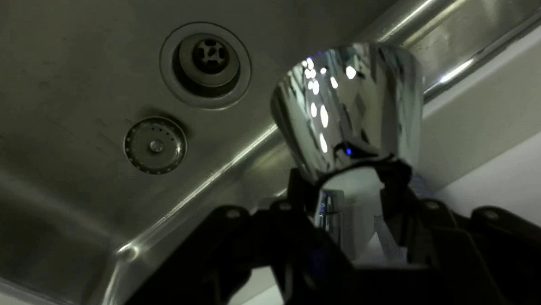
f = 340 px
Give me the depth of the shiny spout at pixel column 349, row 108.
Roughly 14.7 cm
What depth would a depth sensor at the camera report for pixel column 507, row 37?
Roughly 31.8 cm
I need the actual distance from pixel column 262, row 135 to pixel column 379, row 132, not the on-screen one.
Roughly 33.3 cm
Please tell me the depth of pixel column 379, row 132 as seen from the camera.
Roughly 14.7 cm
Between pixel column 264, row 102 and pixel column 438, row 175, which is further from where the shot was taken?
Pixel column 264, row 102
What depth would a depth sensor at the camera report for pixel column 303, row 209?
Roughly 12.5 cm
